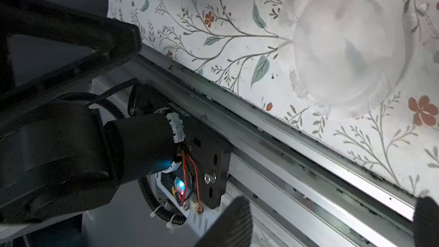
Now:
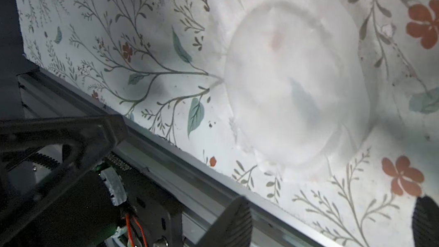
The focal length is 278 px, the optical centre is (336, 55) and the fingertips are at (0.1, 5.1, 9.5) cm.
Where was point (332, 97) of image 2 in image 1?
[377, 54]
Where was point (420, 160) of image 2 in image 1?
[437, 98]
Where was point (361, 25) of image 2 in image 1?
[405, 3]
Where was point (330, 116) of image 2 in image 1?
[373, 67]
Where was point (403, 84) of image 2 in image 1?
[430, 43]
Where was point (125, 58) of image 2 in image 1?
[205, 24]
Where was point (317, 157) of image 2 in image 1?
[359, 98]
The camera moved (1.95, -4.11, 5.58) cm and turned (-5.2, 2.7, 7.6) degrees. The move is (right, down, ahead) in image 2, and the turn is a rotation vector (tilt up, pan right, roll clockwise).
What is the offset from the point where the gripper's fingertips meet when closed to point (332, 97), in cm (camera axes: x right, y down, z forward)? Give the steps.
Same point in image 1: (377, 54)
Lens distortion: small
With the camera's turn undone = (377, 54) rotated by (5.2, -2.7, -7.6) degrees = (362, 24)
Parallax in y = 24 - 97 = -73 px
Pixels from centre = 24 - 55 = -31 px
Depth = (focal length * move down - pixels from centre * move ahead) / parallax = (278 * (-4.11) - (-31) * 5.58) / (-73) = (-1142.58 - (-172.98)) / (-73) = -969.6 / (-73) = 13.3 cm
Right of the camera = (x - centre x) * depth / focal length = (332 - 336) * 13.3 / 278 = -0.2 cm
Down from the camera = (y - centre y) * depth / focal length = (97 - 55) * 13.3 / 278 = 2.0 cm
Offset = (right, down, depth) - fingertips = (-0.2, 2.0, 13.3) - (0.1, 5.1, 9.5) = (-0.3, -3.1, 3.8) cm
Would closing now pinch that exact spot? no
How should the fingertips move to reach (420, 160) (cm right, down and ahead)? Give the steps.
Same point in image 1: (437, 98)
Lens distortion: small
With the camera's turn undone = (437, 98) rotated by (5.2, -2.7, -7.6) degrees = (425, 60)
Parallax in y = 60 - 160 = -100 px
Pixels from centre = 60 - 55 = 5 px
Depth = (focal length * move down - pixels from centre * move ahead) / parallax = (278 * (-4.11) - 5 * 5.58) / (-100) = (-1142.58 - 27.9) / (-100) = -1170.48 / (-100) = 11.7 cm
Right of the camera ~ 3.6 cm
Down from the camera ~ 4.1 cm
Offset = (right, down, depth) - fingertips = (3.6, 4.1, 11.7) - (0.1, 5.1, 9.5) = (3.5, -1.0, 2.2) cm
Would closing now pinch that exact spot? no
